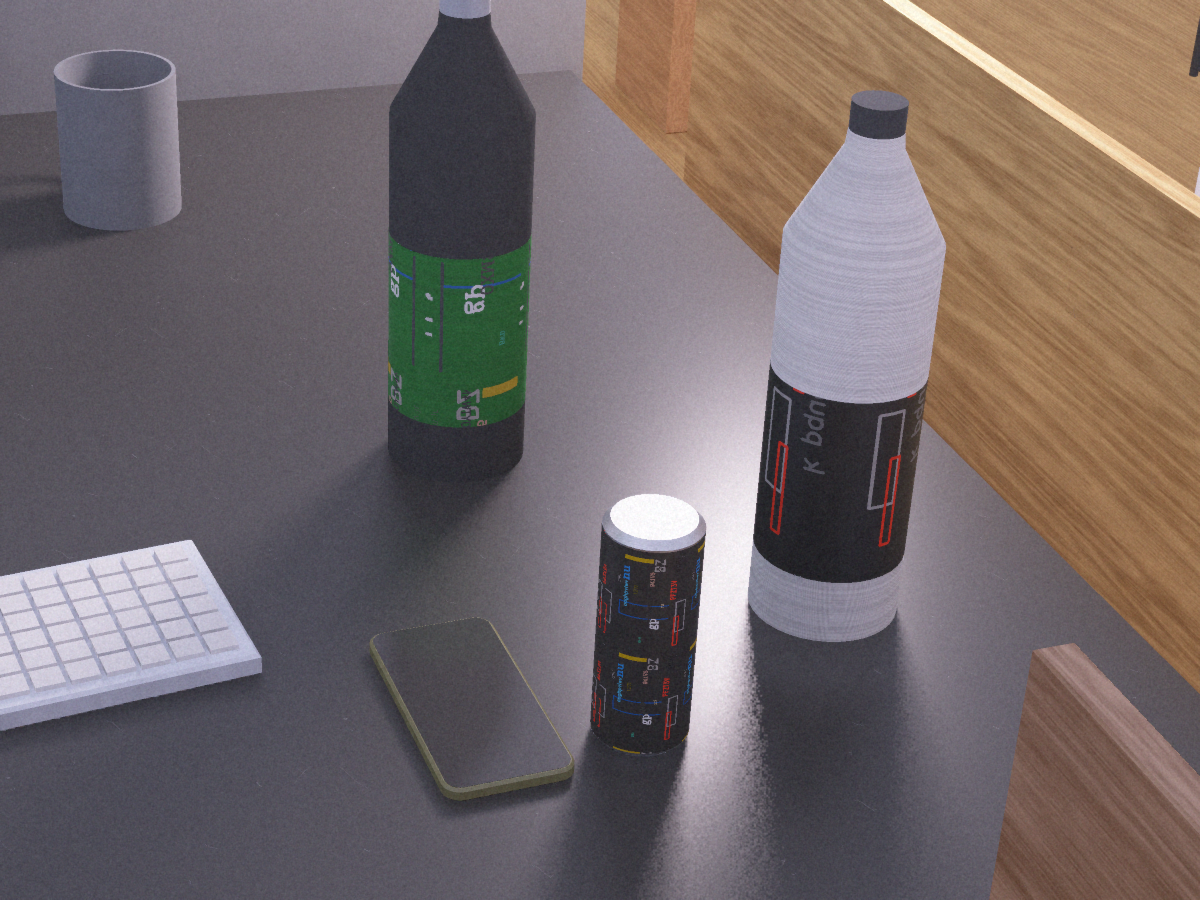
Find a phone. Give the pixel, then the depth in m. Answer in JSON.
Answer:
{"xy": [470, 709], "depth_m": 1.191}

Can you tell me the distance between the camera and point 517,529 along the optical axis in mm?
1369

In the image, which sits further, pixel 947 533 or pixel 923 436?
pixel 923 436

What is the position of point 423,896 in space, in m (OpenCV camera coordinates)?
(-0.085, 0.214, 1.071)

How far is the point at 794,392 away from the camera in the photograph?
121.6cm

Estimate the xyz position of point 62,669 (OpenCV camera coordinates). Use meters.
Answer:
(-0.288, 0.117, 1.194)

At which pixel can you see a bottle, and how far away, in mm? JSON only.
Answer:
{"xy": [459, 254], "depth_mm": 1338}

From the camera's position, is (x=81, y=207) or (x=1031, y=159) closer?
(x=1031, y=159)

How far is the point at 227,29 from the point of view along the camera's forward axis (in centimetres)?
195.8

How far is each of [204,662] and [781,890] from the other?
34.0 cm

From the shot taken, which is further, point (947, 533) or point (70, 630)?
point (947, 533)

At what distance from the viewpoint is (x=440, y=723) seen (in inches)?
46.41

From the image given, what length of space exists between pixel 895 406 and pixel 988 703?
174 millimetres

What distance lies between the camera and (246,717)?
3.900 ft

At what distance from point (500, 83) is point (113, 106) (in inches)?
18.90

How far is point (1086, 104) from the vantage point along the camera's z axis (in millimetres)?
4118

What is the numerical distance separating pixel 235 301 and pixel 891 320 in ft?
2.015

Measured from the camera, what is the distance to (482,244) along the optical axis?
1338mm

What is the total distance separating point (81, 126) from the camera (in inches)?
66.48
